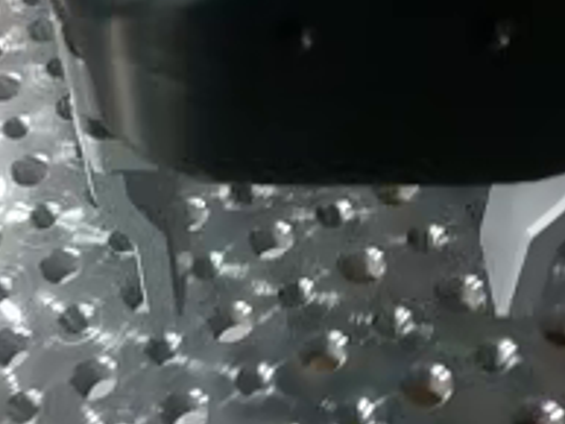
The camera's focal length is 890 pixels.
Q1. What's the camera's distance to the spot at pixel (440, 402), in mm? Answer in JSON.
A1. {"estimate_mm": 160}

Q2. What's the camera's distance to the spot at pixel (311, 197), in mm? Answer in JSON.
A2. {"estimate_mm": 188}

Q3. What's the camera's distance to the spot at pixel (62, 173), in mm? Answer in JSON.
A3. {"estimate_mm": 201}

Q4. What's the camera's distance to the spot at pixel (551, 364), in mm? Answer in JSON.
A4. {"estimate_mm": 161}

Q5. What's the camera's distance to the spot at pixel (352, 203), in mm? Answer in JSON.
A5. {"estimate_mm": 186}

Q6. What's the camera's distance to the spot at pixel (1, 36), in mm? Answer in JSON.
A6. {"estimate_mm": 229}

